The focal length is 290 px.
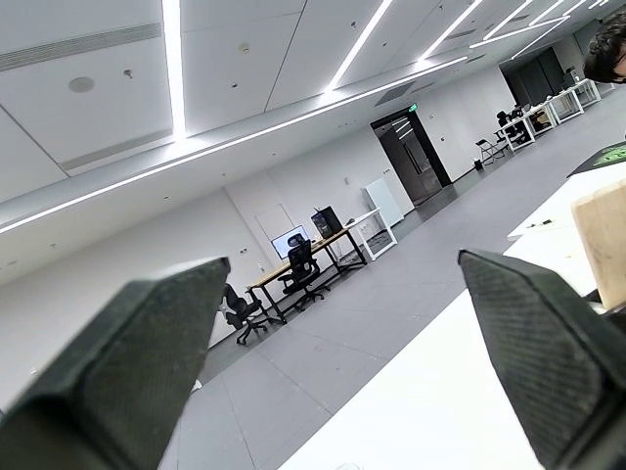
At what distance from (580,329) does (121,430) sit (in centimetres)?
8.3

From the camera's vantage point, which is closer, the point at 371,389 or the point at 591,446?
the point at 591,446

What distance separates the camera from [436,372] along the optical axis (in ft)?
1.426

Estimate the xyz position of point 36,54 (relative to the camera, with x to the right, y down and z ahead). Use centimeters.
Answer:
(-155.2, -106.8, 156.7)

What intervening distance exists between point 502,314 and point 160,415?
0.081 m

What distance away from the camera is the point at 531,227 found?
0.731m

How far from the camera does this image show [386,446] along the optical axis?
0.361 meters

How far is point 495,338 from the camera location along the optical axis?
0.255ft

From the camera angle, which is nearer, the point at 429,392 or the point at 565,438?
the point at 565,438

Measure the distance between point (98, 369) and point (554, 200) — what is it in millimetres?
1045

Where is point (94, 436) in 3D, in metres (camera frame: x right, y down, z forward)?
(-0.037, 0.031, 0.048)

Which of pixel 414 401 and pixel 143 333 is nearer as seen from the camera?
pixel 143 333

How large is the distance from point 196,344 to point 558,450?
81 millimetres

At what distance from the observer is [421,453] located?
330 mm

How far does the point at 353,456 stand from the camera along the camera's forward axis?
371mm

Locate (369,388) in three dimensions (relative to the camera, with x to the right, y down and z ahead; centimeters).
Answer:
(7.6, 21.9, 47.2)

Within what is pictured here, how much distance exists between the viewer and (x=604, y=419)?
0.153ft

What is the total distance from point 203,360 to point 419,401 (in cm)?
39.9

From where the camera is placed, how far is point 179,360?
6.8cm

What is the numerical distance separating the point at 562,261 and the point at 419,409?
36.9 centimetres

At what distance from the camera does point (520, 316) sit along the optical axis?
0.066 m
